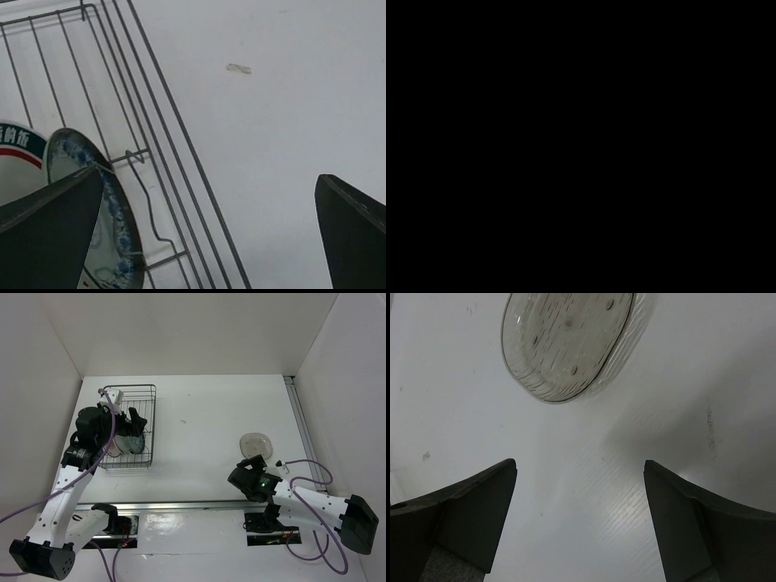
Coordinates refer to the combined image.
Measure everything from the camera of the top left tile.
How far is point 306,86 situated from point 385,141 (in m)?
0.119

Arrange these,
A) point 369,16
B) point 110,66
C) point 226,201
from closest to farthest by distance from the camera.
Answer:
point 226,201, point 110,66, point 369,16

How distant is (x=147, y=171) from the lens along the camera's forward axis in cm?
42.7

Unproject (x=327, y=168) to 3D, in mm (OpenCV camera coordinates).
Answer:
(157, 28, 454)

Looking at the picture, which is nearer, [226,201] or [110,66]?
[226,201]

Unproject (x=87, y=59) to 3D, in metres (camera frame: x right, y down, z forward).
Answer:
(-0.121, -0.098, 0.464)

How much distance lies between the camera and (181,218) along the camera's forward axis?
415mm

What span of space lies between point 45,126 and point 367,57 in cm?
41.2

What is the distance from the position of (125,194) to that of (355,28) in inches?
15.03

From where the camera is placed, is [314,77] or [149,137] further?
[314,77]

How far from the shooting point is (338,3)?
545mm

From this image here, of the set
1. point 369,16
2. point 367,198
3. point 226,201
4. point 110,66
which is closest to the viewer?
point 367,198

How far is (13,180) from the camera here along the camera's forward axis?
317mm

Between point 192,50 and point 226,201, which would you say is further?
point 192,50

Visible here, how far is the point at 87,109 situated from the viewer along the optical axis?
442 mm

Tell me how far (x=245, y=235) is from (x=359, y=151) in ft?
0.578

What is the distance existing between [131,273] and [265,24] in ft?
1.145

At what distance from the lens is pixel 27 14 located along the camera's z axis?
0.473 metres

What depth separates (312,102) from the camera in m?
0.483

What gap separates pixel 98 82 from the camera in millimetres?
456

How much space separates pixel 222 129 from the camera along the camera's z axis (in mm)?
455

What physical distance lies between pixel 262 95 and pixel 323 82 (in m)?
0.087

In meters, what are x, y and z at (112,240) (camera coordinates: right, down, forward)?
(-0.070, 0.084, 0.357)
